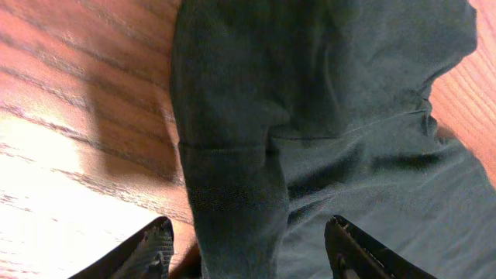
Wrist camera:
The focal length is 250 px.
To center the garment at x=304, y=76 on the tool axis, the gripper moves 1.1 inches to the right and 1.8 inches up.
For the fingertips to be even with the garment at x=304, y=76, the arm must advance 2.1 inches.
